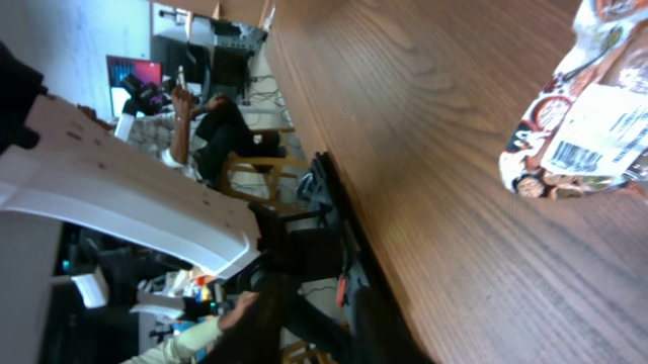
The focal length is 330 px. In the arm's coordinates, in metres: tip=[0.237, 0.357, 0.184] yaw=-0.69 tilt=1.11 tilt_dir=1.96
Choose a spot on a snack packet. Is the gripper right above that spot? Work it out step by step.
Snack packet: pixel (574, 156)
Going straight down, the gripper lands at: (612, 244)
Error right in the picture ≈ -0.001 m
Error up in the picture ≈ 0.050 m
Picture right, in the arm's axes = (cos(yaw), sin(yaw)) = (cos(-0.69), sin(-0.69)) = (0.771, -0.637)
Picture up, in the arm's axes = (-sin(yaw), cos(yaw)) = (0.637, 0.771)
Move = error right * picture right + error up * picture up = -0.001 * (0.771, -0.637) + 0.050 * (0.637, 0.771) = (0.031, 0.039) m
Goal = tip + move = (0.237, 0.357) + (0.031, 0.039) = (0.268, 0.396) m
Distance to move = sqrt(0.031^2 + 0.039^2) = 0.050 m
Lined up (within 0.02 m)? 0.050 >= 0.02, so no
